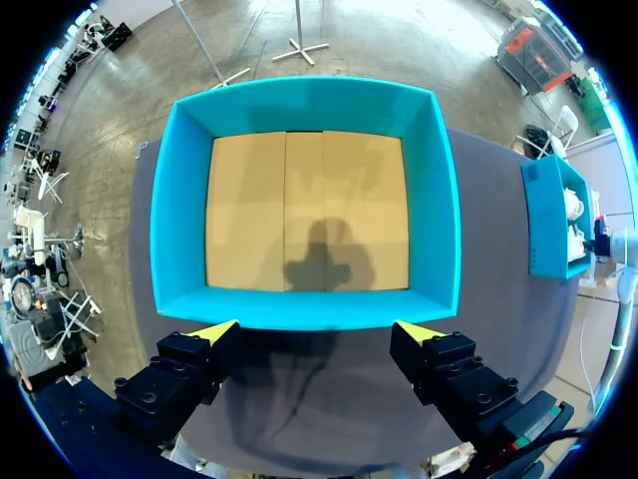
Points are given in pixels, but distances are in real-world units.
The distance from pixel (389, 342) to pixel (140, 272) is 54cm.
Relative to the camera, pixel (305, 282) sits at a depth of 34cm.
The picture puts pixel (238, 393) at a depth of 34cm.
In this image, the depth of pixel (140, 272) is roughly 34cm.
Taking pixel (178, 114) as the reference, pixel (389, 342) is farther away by 13cm.
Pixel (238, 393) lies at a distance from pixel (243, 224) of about 35cm.
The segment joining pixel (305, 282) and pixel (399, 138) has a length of 31cm.
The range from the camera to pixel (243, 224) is 34cm.
